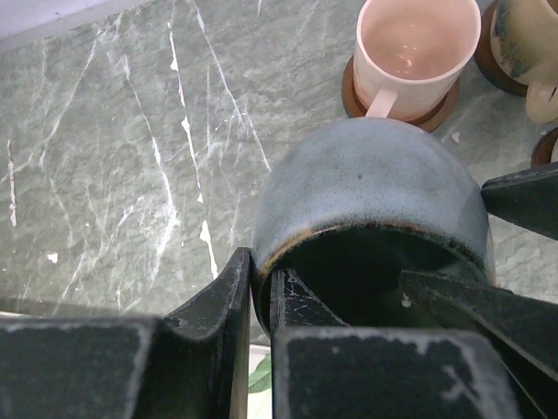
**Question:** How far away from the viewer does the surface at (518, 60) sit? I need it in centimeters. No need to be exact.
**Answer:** 29 centimeters

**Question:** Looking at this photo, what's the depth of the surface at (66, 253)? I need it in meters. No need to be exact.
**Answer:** 0.39 meters

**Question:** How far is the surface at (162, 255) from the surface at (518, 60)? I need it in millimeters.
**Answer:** 365 millimeters

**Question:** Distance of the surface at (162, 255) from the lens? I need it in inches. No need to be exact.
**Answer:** 15 inches

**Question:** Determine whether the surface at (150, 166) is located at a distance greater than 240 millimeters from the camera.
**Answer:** yes

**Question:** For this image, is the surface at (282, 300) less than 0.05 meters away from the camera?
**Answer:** no

